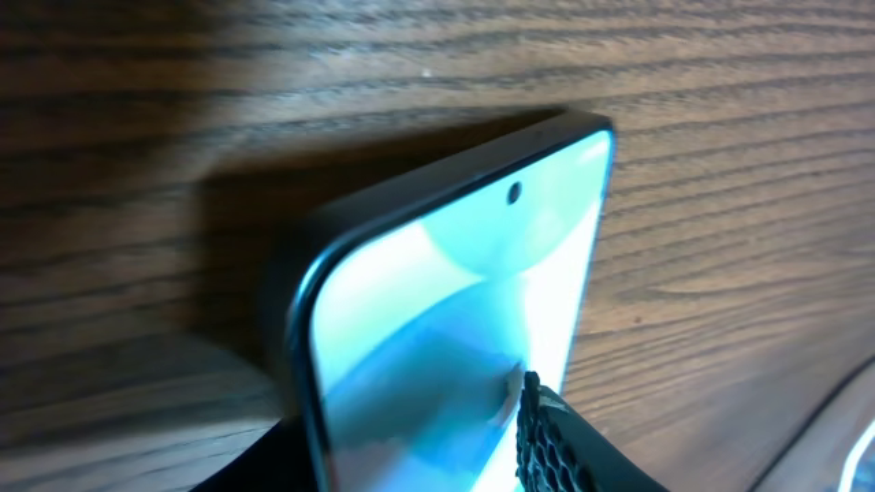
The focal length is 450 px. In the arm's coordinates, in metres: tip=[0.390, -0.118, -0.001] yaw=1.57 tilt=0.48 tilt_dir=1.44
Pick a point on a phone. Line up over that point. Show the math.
Phone: at (424, 291)
Going straight down, the gripper lands at: (434, 403)
Offset right in the picture ≈ -0.006 m
Offset up in the picture ≈ 0.035 m
Picture right, in the arm's axes = (cos(yaw), sin(yaw)) = (cos(1.57), sin(1.57)) = (0.001, 1.000)
Picture up, in the arm's axes = (-sin(yaw), cos(yaw)) = (-1.000, 0.001)
Move = offset right · picture right + offset up · picture up = -0.006 · (0.001, 1.000) + 0.035 · (-1.000, 0.001) = (-0.035, -0.006) m
New position = tip + move = (0.390, -0.118) + (-0.035, -0.006) = (0.355, -0.124) m
Distance to move = √((-0.035)² + (-0.006)²) = 0.036 m
Already lined up (within 0.02 m)? 0.036 ≥ 0.02, so no
